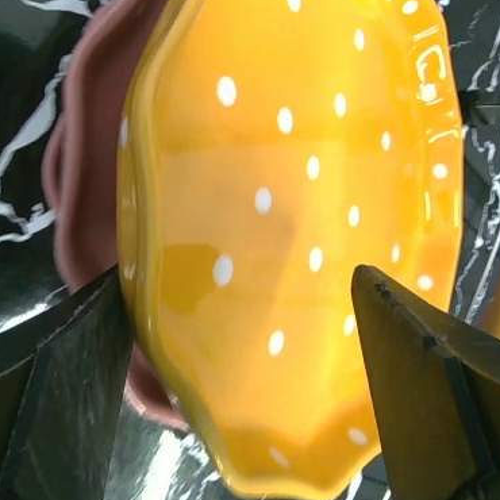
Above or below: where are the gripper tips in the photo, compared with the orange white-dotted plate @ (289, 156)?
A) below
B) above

A

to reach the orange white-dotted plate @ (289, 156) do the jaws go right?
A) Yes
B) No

A

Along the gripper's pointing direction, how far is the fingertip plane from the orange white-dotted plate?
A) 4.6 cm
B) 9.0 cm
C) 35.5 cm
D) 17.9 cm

A

